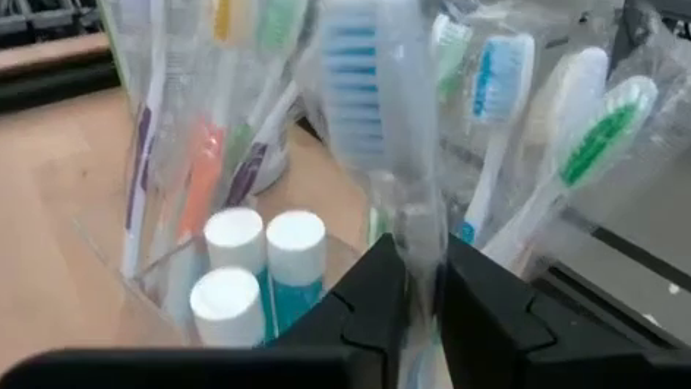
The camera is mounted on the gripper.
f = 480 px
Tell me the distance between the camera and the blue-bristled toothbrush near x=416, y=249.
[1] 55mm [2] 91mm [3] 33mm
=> [2]
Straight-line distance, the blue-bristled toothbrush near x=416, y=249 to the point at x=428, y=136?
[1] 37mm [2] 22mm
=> [2]
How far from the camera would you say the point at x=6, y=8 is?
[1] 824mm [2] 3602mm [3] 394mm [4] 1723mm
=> [4]
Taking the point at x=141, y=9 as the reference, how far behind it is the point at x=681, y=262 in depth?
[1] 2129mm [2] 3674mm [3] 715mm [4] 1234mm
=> [4]
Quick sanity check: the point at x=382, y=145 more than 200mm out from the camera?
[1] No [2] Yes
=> [1]
